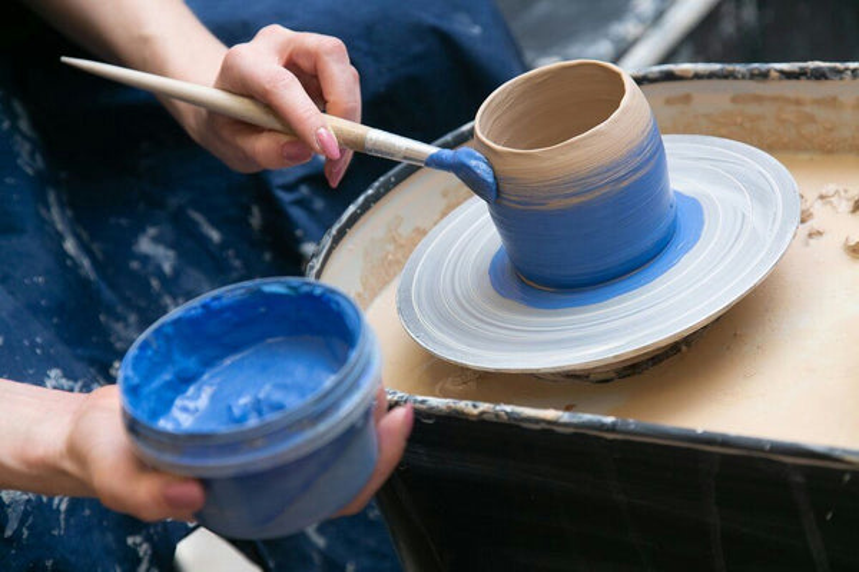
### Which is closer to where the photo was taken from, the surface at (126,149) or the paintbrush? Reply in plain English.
It looks like the paintbrush is nearer.

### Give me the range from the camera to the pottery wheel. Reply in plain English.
It's 75.7 centimetres away.

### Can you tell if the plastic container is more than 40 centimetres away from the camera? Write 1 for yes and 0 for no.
1

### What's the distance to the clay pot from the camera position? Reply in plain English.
Looks like 73.6 centimetres.

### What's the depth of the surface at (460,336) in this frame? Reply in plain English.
It's about 78.8 centimetres away.

